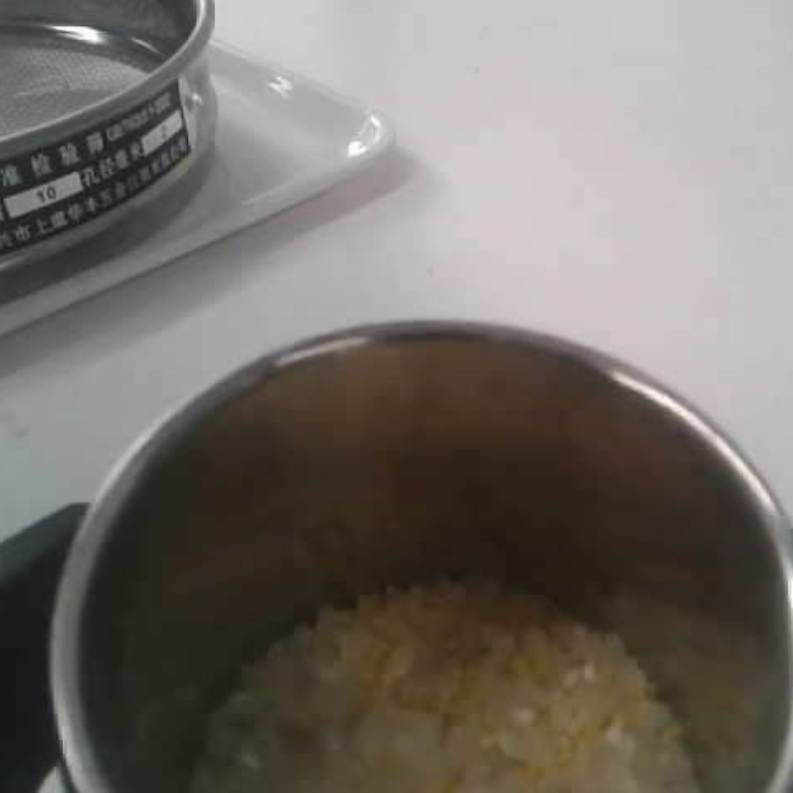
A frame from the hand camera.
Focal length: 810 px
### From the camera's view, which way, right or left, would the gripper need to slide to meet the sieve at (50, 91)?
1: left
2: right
1

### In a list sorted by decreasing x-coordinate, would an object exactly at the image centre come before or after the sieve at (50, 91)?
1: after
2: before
2

